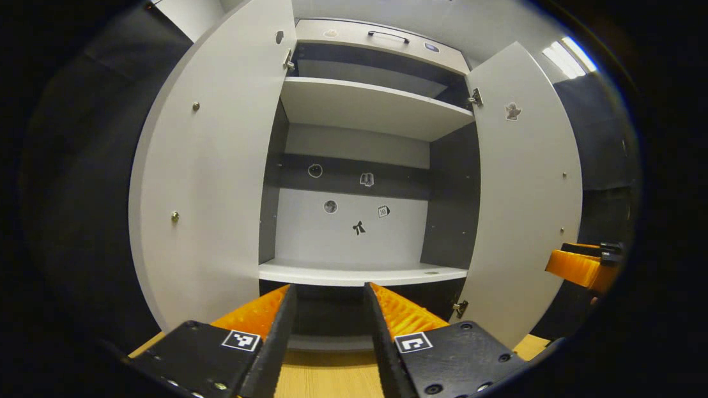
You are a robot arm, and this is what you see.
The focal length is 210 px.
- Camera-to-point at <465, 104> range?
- 40.1 centimetres
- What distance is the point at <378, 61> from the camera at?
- 40.3 centimetres
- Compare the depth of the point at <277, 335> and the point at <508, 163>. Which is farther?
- the point at <508, 163>
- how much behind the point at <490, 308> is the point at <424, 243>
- 34.3 centimetres
